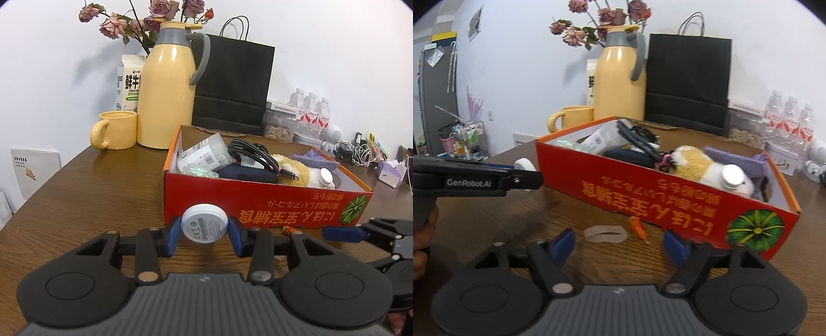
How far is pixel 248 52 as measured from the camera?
480 mm

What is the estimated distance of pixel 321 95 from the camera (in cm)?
64.1

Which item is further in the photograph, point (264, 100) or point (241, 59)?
point (264, 100)

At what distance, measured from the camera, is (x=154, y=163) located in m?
0.369

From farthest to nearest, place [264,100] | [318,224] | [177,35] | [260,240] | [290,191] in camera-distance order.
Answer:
[264,100] > [177,35] > [318,224] > [290,191] > [260,240]

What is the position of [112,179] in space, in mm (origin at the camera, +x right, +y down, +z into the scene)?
(-155, 12, 295)

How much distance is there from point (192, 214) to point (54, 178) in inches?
11.12

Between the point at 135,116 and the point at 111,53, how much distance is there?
0.375 metres

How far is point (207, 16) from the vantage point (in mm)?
343

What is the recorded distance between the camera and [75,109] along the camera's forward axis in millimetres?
621

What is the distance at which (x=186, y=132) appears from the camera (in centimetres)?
39.6

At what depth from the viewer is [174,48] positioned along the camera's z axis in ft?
1.185

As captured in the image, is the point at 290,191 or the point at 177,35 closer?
the point at 290,191

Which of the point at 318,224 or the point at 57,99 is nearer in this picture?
the point at 318,224

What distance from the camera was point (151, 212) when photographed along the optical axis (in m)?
0.239

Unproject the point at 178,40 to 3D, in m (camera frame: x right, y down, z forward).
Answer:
(-0.061, -0.299, 0.358)

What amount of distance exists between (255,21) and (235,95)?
0.324m

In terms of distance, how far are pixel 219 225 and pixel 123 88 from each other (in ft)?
1.499

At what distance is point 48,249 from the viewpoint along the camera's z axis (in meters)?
0.145

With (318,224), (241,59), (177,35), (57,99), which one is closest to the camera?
(318,224)

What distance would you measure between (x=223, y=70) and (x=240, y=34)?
199 millimetres

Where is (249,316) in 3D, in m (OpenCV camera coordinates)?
(0.012, 0.039, 0.041)

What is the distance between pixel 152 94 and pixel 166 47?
4.57 inches
